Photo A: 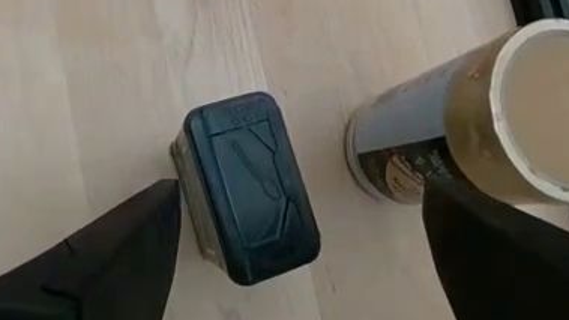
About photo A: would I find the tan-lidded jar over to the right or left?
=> right
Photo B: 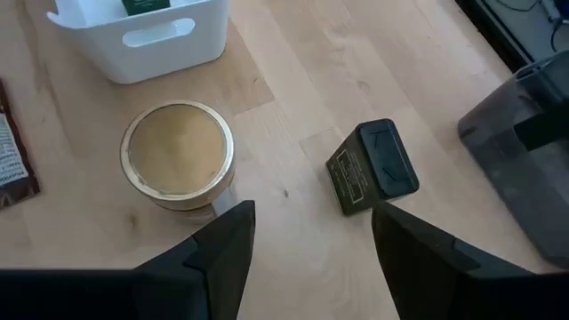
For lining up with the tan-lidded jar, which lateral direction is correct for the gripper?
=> left
